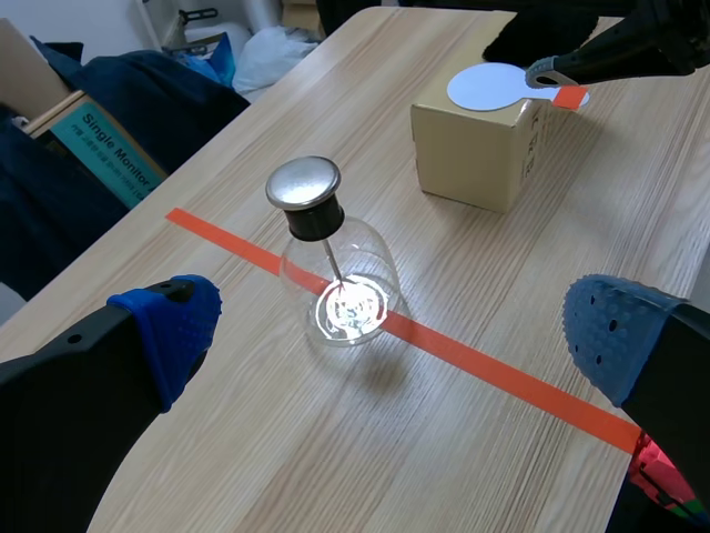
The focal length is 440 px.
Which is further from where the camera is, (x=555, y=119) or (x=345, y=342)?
(x=555, y=119)

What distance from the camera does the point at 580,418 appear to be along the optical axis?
0.301 meters

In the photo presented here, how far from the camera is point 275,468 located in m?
0.330

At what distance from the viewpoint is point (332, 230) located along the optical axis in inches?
11.70

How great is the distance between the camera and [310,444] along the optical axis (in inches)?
13.17

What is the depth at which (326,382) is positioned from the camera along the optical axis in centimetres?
36.2

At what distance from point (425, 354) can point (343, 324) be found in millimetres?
71

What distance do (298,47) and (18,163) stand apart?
1.896 metres

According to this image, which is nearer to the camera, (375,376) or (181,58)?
(375,376)

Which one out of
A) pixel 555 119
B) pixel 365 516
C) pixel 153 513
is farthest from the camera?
pixel 555 119

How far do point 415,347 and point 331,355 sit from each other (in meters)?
0.073

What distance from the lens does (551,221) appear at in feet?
1.331

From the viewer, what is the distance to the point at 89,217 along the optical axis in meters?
0.566

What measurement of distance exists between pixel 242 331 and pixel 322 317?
10.6 centimetres

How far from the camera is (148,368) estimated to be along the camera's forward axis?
0.085 m

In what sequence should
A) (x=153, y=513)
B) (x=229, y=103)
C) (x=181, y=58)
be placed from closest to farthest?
(x=153, y=513) < (x=229, y=103) < (x=181, y=58)

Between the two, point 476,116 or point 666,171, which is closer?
point 476,116

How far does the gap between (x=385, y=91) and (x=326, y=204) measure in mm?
378

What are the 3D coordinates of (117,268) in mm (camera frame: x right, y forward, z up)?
(-283, 508, 9)

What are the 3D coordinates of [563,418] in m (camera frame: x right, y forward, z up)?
(0.143, 0.304, -0.100)

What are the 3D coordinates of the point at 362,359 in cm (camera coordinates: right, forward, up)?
(0.3, 36.7, -7.0)

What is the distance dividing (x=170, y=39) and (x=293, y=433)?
2.240 meters

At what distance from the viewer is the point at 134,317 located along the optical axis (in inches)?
3.21
